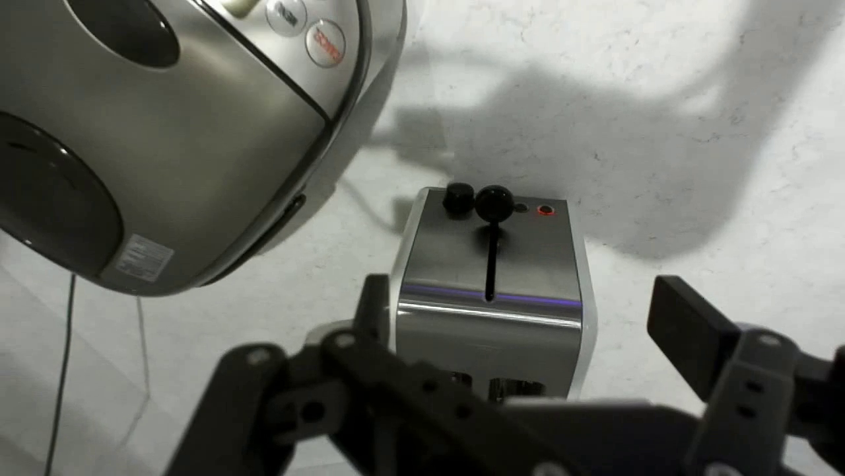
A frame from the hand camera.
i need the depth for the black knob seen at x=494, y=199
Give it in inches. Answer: 15.5 inches
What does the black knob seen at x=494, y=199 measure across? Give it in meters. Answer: 0.032 meters
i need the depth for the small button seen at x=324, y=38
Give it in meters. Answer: 0.252 meters
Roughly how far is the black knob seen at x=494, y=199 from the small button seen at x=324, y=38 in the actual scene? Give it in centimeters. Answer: 19.1 centimeters
